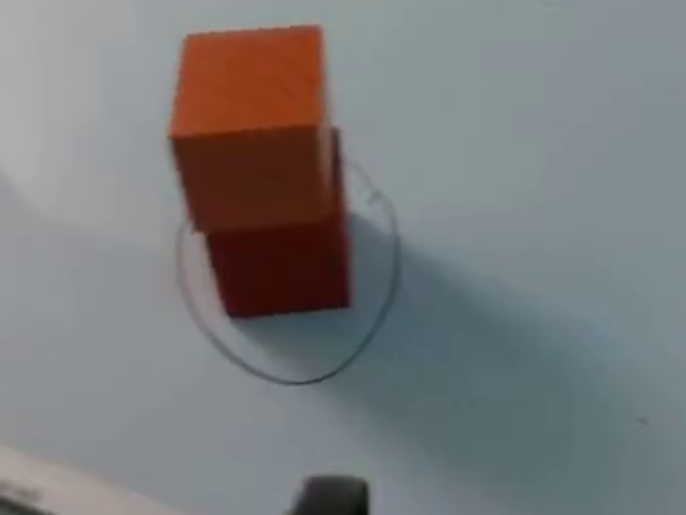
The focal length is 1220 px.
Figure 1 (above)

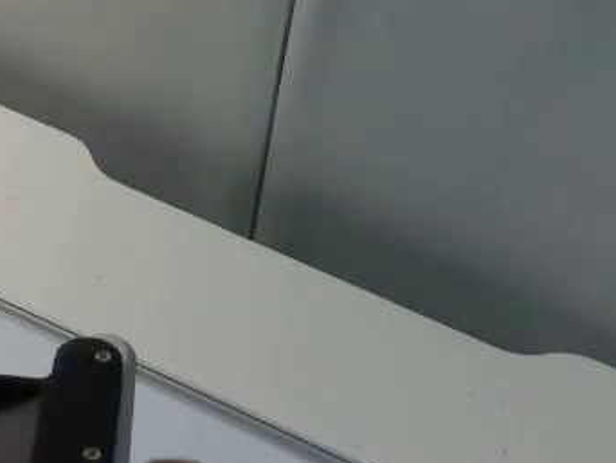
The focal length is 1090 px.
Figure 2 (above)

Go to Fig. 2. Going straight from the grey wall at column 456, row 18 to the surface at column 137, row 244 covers 27.7 cm.
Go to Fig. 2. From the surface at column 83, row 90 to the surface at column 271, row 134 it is 17.9 cm.
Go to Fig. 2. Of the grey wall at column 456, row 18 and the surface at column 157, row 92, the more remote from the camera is the surface at column 157, row 92.
